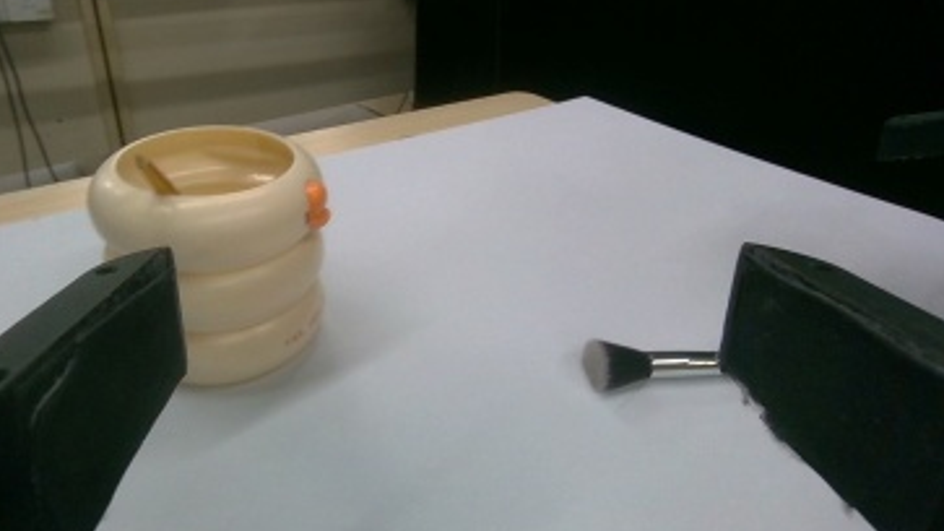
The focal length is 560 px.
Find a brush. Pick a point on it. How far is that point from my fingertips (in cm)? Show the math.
Where the fingertips would meet: at (447, 261), depth: about 11.2 cm
Brush: at (620, 365), depth: about 27.8 cm
Forward = object depth - fingertip depth = 27.8 - 11.2 = 16.6 cm
Right of the fingertips: about 10.2 cm
Down from the fingertips: about 6.2 cm
Straight-line distance = sqrt(forward^2 + right^2 + down^2) = sqrt(16.6^2 + 10.2^2 + 6.2^2) = 20.4 cm
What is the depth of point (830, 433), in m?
0.072
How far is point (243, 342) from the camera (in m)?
0.255
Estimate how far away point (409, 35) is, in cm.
197.2
